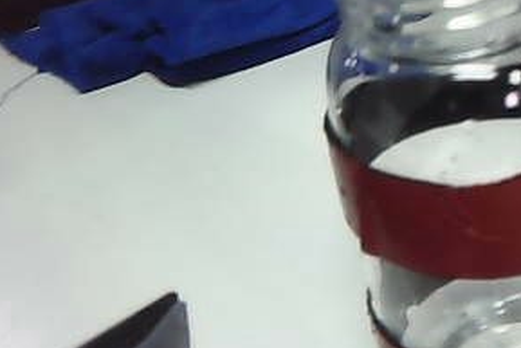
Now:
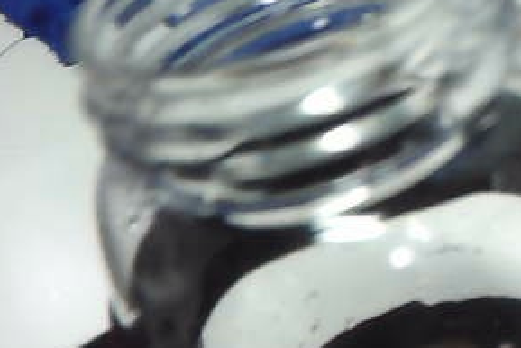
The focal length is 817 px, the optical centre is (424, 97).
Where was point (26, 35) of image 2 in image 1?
[39, 70]
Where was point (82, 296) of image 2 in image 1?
[122, 254]
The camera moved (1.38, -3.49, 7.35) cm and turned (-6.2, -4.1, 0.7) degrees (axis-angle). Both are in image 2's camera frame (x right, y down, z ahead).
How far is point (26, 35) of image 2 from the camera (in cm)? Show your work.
In image 1: (39, 70)
Lens distortion: small
With the camera's turn undone = (39, 70) rotated by (6.2, 4.1, -0.7) degrees = (104, -13)
Shift in x = 104 - 26 = 78 px
Pixels from centre = 104 - 424 = -320 px
Depth = (focal length * move right - pixels from centre * move ahead) / shift = (817 * 1.38 - (-320) * 7.35) / 78 = (1127.46 - (-2352)) / 78 = 3479.46 / 78 = 44.6 cm
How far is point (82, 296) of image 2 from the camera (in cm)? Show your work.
In image 1: (122, 254)
Lens distortion: small
With the camera's turn undone = (122, 254) rotated by (6.2, 4.1, -0.7) degrees = (192, 164)
Shift in y = 164 - 296 = -132 px
Pixels from centre = 164 - 97 = 67 px
Depth = (focal length * move down - pixels from centre * move ahead) / shift = (817 * (-3.49) - 67 * 7.35) / (-132) = (-2851.33 - 492.45) / (-132) = -3343.78 / (-132) = 25.3 cm
